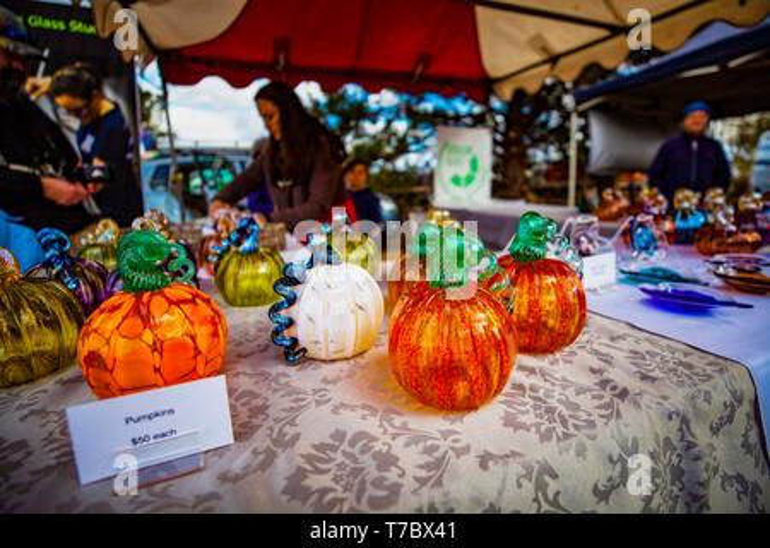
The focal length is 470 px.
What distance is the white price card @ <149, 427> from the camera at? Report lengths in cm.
Roughly 35 centimeters.
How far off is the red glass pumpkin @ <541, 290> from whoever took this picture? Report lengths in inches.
Roughly 20 inches.
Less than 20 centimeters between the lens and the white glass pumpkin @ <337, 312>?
No.
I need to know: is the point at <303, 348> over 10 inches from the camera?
Yes.
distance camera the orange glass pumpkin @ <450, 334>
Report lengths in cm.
Roughly 39 centimeters.
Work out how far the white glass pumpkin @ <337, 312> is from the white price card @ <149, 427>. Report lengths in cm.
Roughly 19 centimeters.
